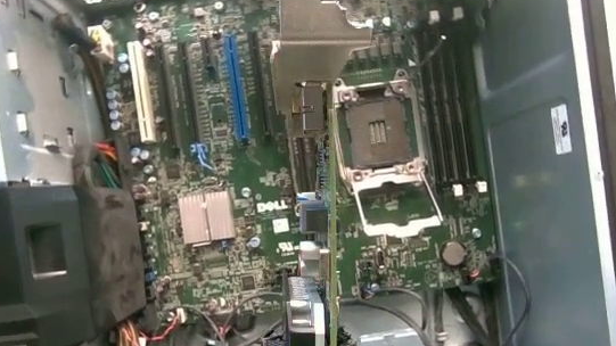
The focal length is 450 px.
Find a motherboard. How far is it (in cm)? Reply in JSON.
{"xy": [228, 187], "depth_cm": 39.4}
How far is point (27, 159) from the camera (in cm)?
27.4
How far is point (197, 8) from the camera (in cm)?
39.1
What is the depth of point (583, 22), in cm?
24.1
